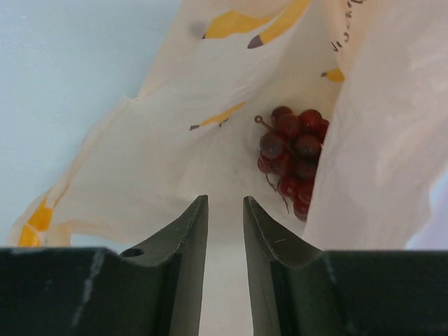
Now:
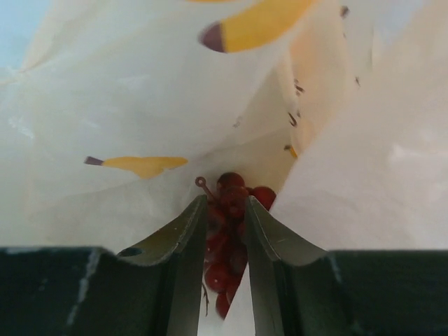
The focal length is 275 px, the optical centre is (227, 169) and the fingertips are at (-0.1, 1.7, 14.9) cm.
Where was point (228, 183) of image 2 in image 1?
[280, 114]
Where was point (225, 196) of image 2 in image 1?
[279, 124]
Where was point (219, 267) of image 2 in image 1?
[288, 178]
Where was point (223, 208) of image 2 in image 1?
[280, 133]
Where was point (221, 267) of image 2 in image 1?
[290, 178]
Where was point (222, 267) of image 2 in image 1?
[290, 178]
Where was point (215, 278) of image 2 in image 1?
[287, 186]
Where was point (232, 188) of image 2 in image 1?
[284, 117]
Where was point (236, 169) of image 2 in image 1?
[284, 101]
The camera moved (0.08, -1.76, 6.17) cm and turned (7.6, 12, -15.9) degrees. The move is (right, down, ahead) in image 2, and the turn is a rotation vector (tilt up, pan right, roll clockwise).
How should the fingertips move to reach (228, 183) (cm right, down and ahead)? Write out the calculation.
In image 1: (280, 114)
Lens distortion: small
Corrected for the turn = (280, 114) rotated by (-7.6, -12, 15.9) degrees = (230, 160)
Disparity in y = 160 - 183 = -23 px
Pixels from centre = 160 - 169 = -9 px
Depth = (focal length · move down - pixels from centre · move ahead) / disparity = (275 · (-1.76) - (-9) · 6.17) / (-23) = (-484 - (-55.53)) / (-23) = -428.47 / (-23) = 18.6 cm
Right of the camera = (x - centre x) · depth / focal length = (228 - 227) · 18.6 / 275 = 0.1 cm
Down from the camera = (y - centre y) · depth / focal length = (183 - 169) · 18.6 / 275 = 0.9 cm
Offset = (right, down, depth) - fingertips = (0.1, 0.9, 18.6) - (-0.1, 1.7, 14.9) = (0.2, -0.8, 3.7) cm
Between the fingers? no
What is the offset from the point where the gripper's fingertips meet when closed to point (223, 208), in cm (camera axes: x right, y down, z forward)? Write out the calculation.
In image 1: (280, 133)
Lens distortion: small
Corrected for the turn = (280, 133) rotated by (-7.6, -12, 15.9) degrees = (225, 177)
Disparity in y = 177 - 208 = -31 px
Pixels from centre = 177 - 169 = 8 px
Depth = (focal length · move down - pixels from centre · move ahead) / disparity = (275 · (-1.76) - 8 · 6.17) / (-31) = (-484 - 49.36) / (-31) = -533.36 / (-31) = 17.2 cm
Right of the camera = (x - centre x) · depth / focal length = (223 - 227) · 17.2 / 275 = -0.3 cm
Down from the camera = (y - centre y) · depth / focal length = (208 - 169) · 17.2 / 275 = 2.4 cm
Offset = (right, down, depth) - fingertips = (-0.3, 2.4, 17.2) - (-0.1, 1.7, 14.9) = (-0.2, 0.7, 2.3) cm
Between the fingers? no
